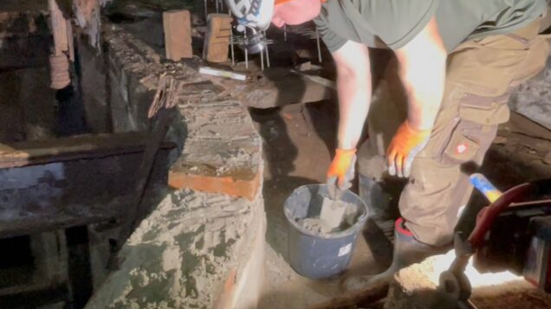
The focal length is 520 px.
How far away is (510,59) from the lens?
7.61ft

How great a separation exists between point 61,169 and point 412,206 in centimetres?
177

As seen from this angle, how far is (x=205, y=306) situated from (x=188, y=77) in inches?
74.8

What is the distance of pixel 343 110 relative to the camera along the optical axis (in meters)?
2.51

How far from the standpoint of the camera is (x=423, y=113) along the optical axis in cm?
208

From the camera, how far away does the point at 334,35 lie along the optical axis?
227 cm

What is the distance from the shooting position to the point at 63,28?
11.6ft

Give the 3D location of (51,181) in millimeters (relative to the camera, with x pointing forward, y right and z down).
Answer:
(2631, -1168, 140)

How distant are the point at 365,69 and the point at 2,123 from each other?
395 centimetres

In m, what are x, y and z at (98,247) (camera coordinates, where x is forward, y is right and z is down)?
(3.41, -1.18, 0.62)

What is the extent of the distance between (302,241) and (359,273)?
0.54 metres

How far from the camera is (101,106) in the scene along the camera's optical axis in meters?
4.28

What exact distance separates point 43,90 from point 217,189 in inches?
136

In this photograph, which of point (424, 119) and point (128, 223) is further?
point (128, 223)

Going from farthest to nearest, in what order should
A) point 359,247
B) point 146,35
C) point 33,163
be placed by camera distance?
point 146,35 > point 359,247 > point 33,163

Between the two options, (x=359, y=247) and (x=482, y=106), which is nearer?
(x=482, y=106)

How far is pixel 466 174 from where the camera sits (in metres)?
2.81

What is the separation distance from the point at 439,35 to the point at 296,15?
53 cm

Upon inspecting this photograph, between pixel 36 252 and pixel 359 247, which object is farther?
pixel 36 252

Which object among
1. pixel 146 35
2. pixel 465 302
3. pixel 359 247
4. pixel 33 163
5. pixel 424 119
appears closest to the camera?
pixel 465 302

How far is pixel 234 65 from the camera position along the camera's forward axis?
3.55m

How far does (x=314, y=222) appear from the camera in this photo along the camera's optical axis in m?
2.59

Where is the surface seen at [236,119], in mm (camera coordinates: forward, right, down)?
(2535, -196, -172)
